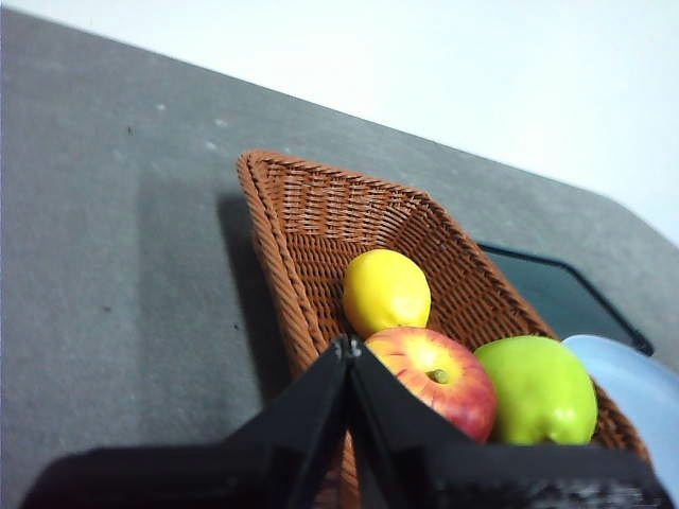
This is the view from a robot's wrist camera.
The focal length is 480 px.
Which half of the photo, right or left, would you crop off to get rid of the part of the plate at (640,384)?
a) left b) right
=> b
Counting the green apple at (543,386) and the lemon, how many lie further left in the image than the lemon: one or none?
a) none b) one
=> a
If the green apple at (543,386) were pushed sideways toward the image's nearest edge, would it go right or left?
a) right b) left
=> a
Treated as a south-up map, would the green apple at (543,386) lie to the south of the lemon?
a) no b) yes
=> a
